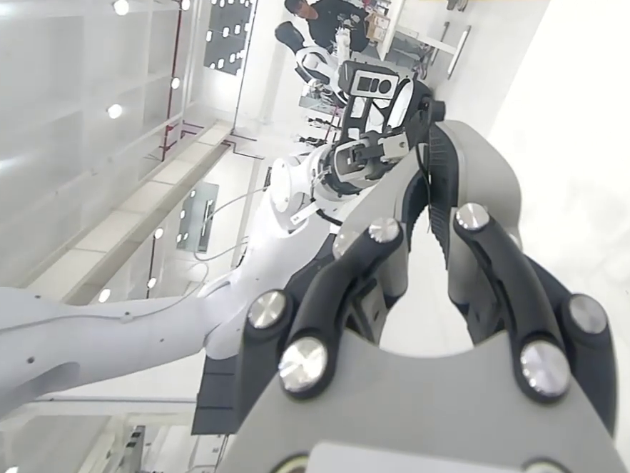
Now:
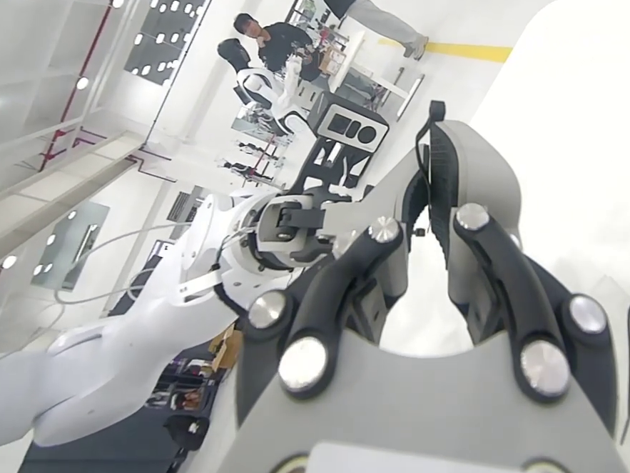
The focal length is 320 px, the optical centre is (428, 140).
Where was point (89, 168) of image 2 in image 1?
[197, 154]
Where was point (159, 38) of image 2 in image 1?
[225, 32]
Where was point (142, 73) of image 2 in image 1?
[218, 66]
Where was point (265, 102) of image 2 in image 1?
[323, 78]
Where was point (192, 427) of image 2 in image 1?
hidden
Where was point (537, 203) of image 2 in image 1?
[587, 144]
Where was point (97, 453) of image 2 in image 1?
hidden
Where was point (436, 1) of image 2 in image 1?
out of view
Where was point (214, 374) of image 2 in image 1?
hidden
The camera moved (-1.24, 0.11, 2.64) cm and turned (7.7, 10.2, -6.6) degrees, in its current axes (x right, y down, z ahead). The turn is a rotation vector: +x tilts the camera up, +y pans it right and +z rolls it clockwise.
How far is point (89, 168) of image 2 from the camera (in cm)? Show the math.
Match in image 1: (197, 154)
Lens distortion: small
Without the rotation = (197, 154) rotated by (-7.7, -10.2, 6.6) degrees = (90, 168)
Shift in x = 90 - 89 = 1 px, too small to triangulate
Depth by eye ≈ 488.6 cm
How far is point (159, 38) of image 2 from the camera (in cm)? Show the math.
Match in image 1: (225, 32)
Lens distortion: small
Without the rotation = (225, 32) rotated by (-7.7, -10.2, 6.6) degrees = (159, 39)
Shift in y = 39 - 38 = 1 px, too small to triangulate
Depth by eye ≈ 548.8 cm
